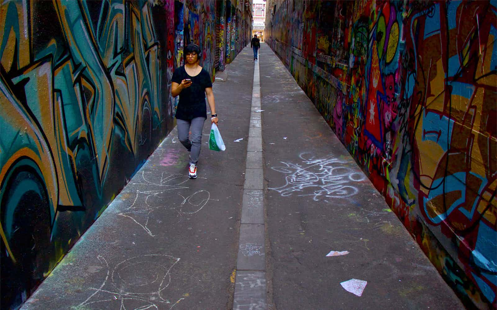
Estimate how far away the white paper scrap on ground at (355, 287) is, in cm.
338.3
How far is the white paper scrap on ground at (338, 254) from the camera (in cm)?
389.5
